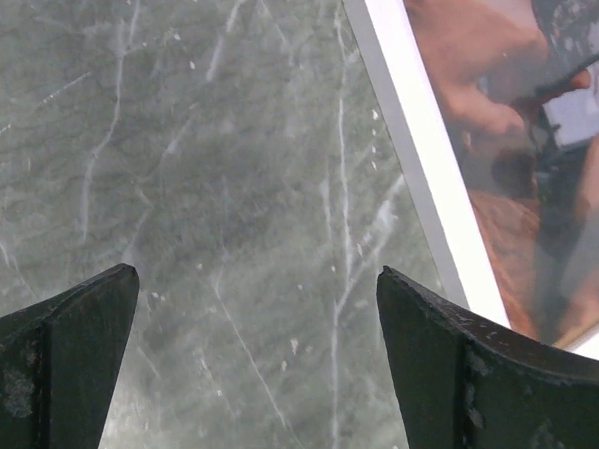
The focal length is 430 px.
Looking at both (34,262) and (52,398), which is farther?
(34,262)

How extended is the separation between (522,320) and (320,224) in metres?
0.164

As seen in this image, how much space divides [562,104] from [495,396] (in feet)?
1.026

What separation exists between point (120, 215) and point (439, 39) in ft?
0.702

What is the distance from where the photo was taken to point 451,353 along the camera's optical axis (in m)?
0.089

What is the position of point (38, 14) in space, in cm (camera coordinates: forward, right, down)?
(19.3, -12.2, -9.9)

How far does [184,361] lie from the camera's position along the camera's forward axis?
225mm

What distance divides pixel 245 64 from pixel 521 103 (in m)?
0.193

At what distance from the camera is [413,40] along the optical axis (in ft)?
0.859

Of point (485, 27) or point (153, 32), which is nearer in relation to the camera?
point (153, 32)

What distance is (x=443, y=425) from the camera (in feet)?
0.305

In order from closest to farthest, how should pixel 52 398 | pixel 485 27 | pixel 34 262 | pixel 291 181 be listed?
pixel 52 398 < pixel 34 262 < pixel 291 181 < pixel 485 27

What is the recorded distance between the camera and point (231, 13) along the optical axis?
22.8 centimetres

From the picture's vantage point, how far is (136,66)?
0.690ft

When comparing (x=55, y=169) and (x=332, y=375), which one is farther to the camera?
(x=332, y=375)

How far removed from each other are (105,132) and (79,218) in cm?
4.4

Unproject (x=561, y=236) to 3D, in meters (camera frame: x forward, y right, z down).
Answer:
(0.322, 0.189, 0.009)

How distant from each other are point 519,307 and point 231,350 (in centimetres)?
20.1

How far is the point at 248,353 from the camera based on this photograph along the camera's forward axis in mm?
238

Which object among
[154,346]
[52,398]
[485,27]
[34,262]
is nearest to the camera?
[52,398]

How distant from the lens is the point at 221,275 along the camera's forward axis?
0.231 meters

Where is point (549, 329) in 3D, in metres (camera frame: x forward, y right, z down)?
(0.317, 0.177, 0.075)

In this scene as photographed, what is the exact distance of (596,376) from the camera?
2.36 inches
